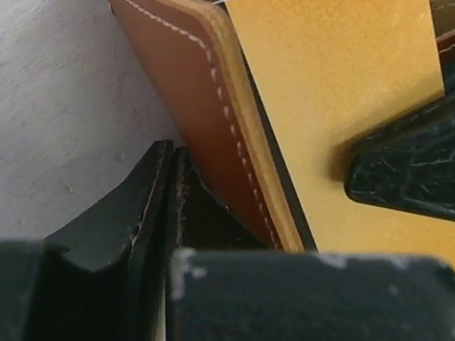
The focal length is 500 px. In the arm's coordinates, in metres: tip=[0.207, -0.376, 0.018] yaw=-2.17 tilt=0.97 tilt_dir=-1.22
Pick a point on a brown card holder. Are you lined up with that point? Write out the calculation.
Brown card holder: pixel (183, 36)
Going straight down, the gripper lands at: (171, 156)
Error right in the picture ≈ -0.030 m (as if seen from straight overhead; perspective puts the point's pixel right of the landing spot)
Error up in the picture ≈ 0.037 m
Picture right, in the arm's axes = (cos(yaw), sin(yaw)) = (cos(-2.17), sin(-2.17)) = (-0.564, -0.826)
Picture up, in the arm's axes = (-sin(yaw), cos(yaw)) = (0.826, -0.564)
Move = error right × picture right + error up × picture up = -0.030 × (-0.564, -0.826) + 0.037 × (0.826, -0.564) = (0.047, 0.004) m
Goal = tip + move = (0.207, -0.376) + (0.047, 0.004) = (0.254, -0.372) m
Length of the move = √(0.047² + 0.004²) = 0.047 m
Lined up (within 0.02 m)? 0.047 ≥ 0.02, so no
